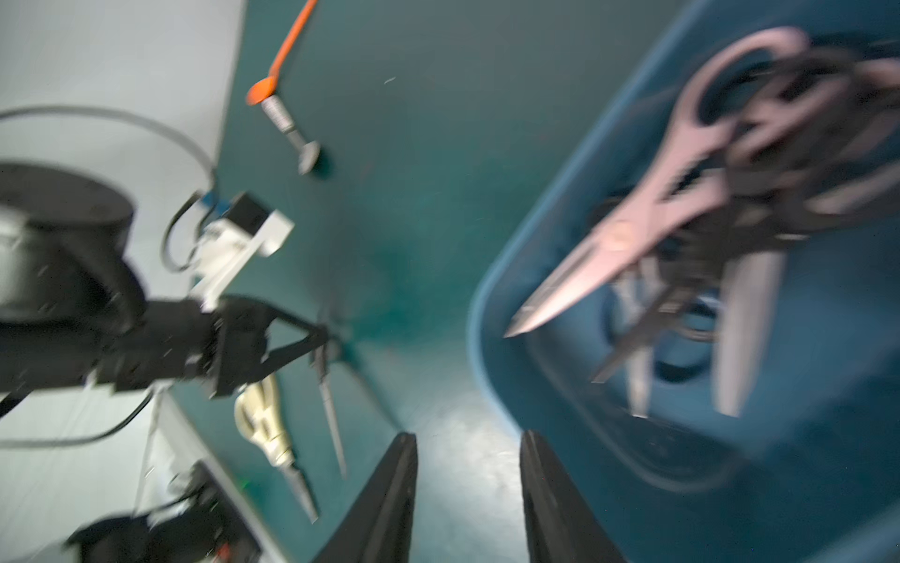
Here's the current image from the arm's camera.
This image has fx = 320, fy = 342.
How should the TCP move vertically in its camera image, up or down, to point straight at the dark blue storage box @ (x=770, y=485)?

Down in the wrist-cam view.

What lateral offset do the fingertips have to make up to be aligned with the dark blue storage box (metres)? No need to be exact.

Probably 0.15m to the right.

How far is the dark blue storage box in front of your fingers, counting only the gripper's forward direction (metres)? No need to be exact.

About 0.03m, forward only.

